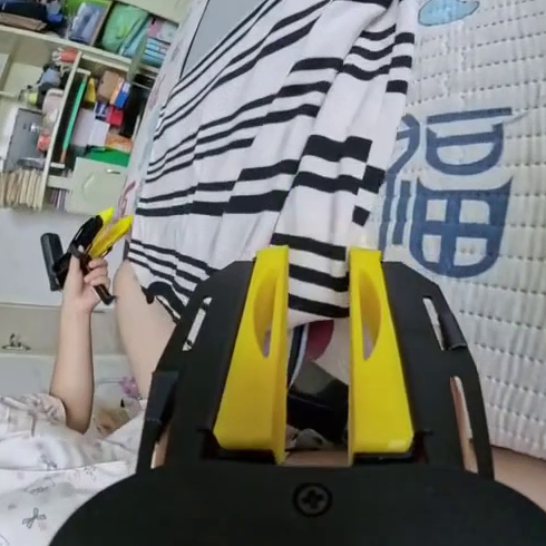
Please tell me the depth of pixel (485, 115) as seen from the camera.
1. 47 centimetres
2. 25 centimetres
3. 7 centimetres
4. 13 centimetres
4. 13 centimetres
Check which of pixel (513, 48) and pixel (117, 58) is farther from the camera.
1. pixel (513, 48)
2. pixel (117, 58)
2. pixel (117, 58)
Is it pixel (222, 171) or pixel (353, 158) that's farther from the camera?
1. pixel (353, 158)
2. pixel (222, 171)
2. pixel (222, 171)
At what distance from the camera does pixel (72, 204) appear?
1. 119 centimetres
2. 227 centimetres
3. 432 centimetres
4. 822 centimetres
2. 227 centimetres
